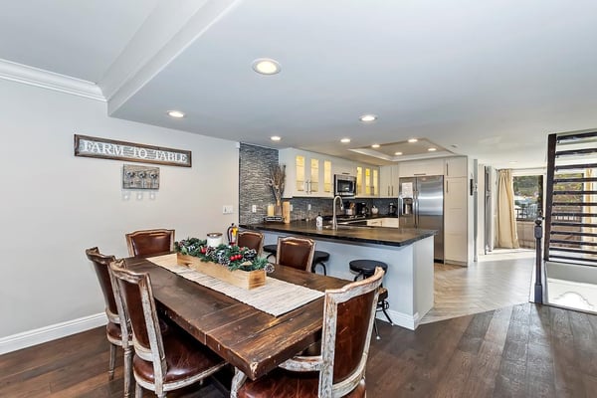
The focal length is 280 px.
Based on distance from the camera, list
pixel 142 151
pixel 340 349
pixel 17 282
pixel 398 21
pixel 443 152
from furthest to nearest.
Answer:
pixel 443 152
pixel 142 151
pixel 17 282
pixel 398 21
pixel 340 349

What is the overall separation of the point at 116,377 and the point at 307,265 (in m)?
1.64

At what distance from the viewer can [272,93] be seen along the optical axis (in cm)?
223

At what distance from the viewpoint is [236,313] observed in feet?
4.36

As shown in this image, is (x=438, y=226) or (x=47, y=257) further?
(x=438, y=226)

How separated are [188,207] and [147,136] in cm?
95

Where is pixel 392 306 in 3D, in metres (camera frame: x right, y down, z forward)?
(1.00, 1.15, 2.95)

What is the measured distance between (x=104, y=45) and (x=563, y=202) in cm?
576

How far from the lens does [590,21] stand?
1.31 m

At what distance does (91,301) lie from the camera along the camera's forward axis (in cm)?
280

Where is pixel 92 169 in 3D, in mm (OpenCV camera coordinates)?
(-2074, -295, 2771)

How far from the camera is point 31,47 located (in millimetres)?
2080

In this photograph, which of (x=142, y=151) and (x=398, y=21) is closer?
(x=398, y=21)

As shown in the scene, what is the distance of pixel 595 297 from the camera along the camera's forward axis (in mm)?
4461

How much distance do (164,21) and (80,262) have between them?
240 centimetres

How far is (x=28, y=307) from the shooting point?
2451 mm

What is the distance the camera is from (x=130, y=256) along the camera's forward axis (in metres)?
2.74

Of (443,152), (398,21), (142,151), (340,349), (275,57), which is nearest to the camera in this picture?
(340,349)

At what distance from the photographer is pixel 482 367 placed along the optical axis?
2145 millimetres

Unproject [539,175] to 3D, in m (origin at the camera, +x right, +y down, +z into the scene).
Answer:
(6.26, -0.61, 7.16)

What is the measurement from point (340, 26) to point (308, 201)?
157 inches

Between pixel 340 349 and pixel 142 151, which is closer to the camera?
pixel 340 349

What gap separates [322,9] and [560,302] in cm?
516
